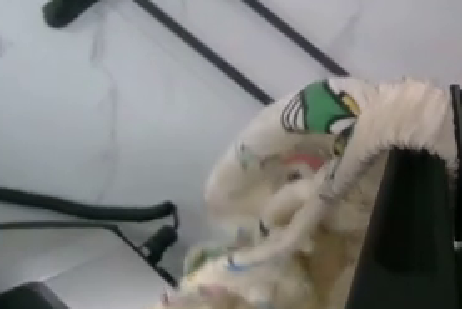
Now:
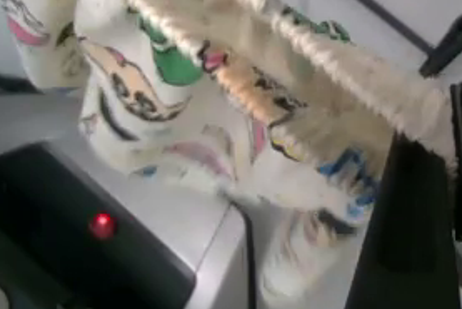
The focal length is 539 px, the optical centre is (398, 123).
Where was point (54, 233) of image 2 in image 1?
out of view
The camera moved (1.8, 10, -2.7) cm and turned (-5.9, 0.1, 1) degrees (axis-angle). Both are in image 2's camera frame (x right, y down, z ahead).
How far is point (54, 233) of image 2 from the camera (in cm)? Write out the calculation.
In image 1: out of view, so can't triangulate
Depth ~ 63.9 cm
